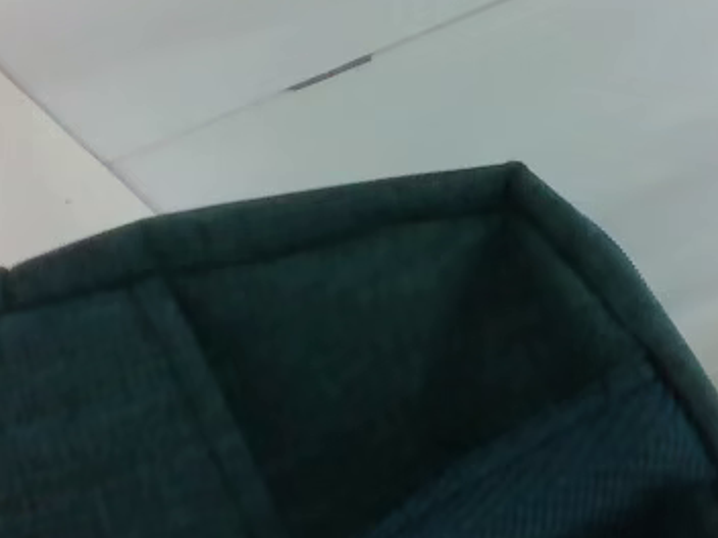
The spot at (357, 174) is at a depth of 719 millimeters.
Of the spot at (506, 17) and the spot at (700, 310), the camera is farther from the spot at (700, 310).
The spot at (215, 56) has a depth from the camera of 574 millimeters.
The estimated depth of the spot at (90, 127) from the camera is 602 millimeters.
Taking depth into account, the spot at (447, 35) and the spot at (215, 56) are 116 millimeters apart.
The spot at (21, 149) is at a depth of 533 millimeters.
